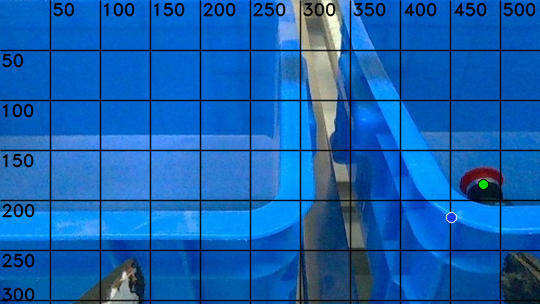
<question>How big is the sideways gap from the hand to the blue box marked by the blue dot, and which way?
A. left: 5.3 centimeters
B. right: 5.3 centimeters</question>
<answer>B</answer>
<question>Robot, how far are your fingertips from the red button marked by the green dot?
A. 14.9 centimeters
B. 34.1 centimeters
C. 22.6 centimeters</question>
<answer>B</answer>
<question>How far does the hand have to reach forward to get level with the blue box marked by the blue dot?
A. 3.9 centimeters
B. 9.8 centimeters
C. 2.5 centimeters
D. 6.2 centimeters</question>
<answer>D</answer>
